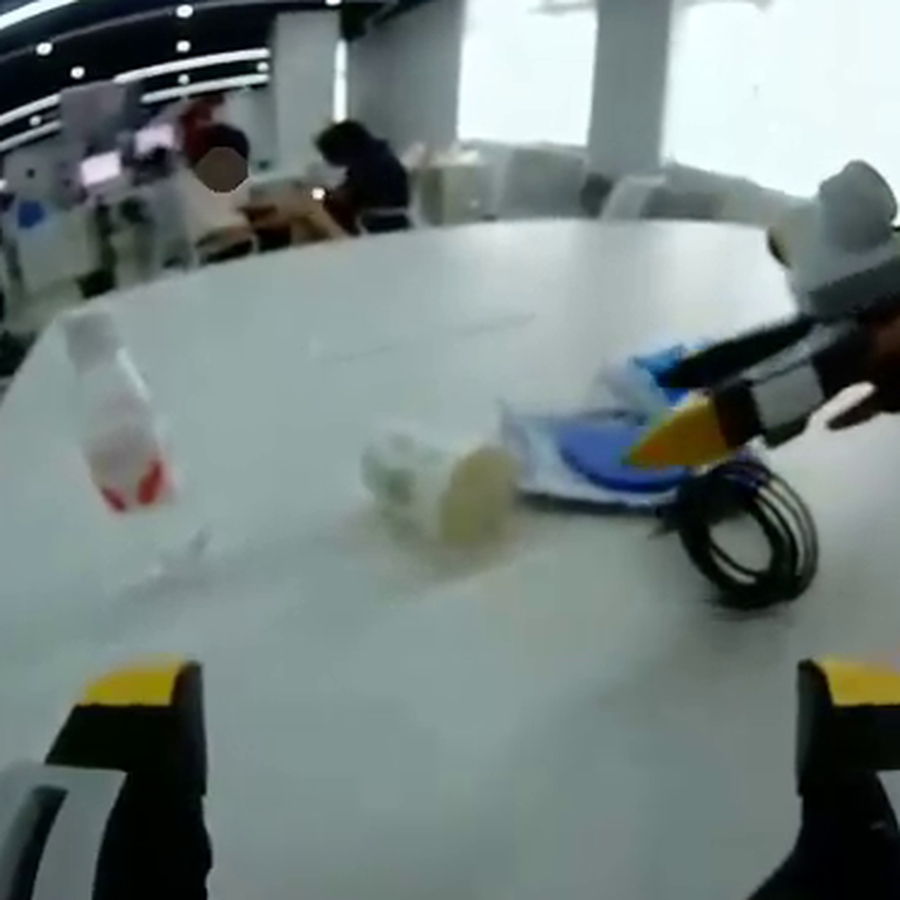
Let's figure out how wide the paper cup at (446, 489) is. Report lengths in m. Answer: Best guess: 0.057 metres.
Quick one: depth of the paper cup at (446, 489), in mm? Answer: I'd say 288 millimetres.
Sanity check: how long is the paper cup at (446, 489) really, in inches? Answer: Probably 3.8 inches.
